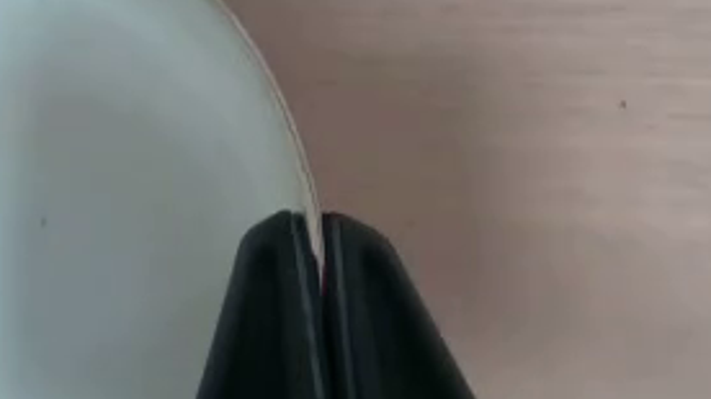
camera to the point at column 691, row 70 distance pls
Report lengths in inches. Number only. 7.2
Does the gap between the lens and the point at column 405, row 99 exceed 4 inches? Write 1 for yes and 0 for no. 1
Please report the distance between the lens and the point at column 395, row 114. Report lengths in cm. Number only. 19.0
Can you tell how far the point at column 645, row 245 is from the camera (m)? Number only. 0.181
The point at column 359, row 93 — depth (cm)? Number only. 19.1
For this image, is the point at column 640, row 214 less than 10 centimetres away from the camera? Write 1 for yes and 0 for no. 0
